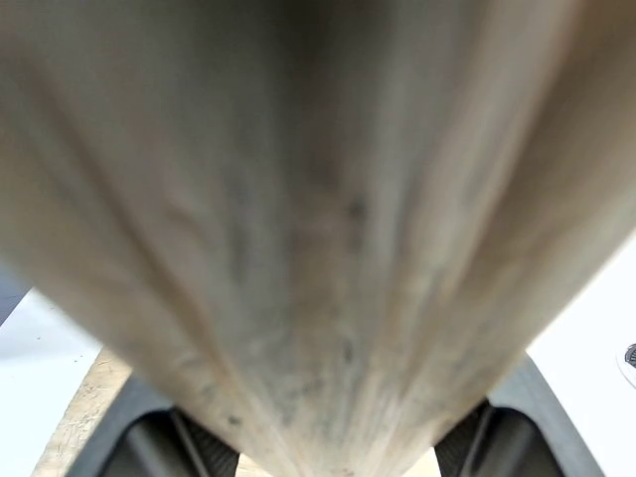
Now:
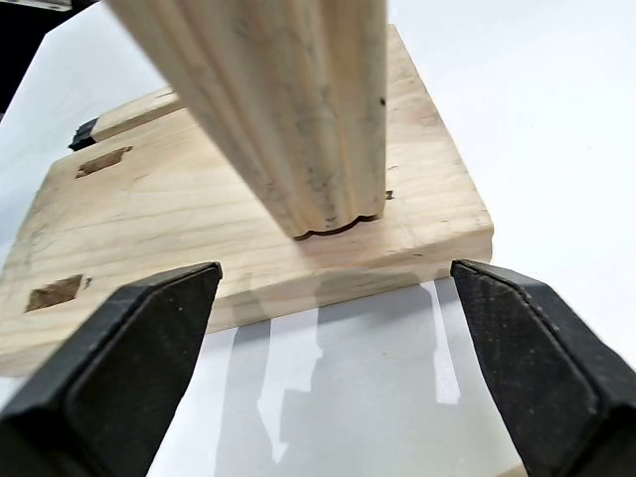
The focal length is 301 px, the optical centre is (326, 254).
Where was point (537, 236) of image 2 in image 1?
out of view
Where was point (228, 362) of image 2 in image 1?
out of view
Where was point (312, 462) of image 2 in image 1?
out of view
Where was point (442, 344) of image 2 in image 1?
out of view
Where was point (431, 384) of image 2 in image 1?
out of view
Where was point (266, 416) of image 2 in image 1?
out of view
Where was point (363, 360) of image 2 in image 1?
out of view
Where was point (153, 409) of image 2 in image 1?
on the gripper
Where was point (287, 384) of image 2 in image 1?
out of view
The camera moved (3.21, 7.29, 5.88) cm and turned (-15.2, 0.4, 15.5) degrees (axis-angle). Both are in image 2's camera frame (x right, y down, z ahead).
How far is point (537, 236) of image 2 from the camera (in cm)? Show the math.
In image 1: out of view, so can't triangulate
Estimated depth: about 11.3 cm
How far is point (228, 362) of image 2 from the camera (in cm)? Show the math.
In image 1: out of view, so can't triangulate
Estimated depth: about 12.7 cm
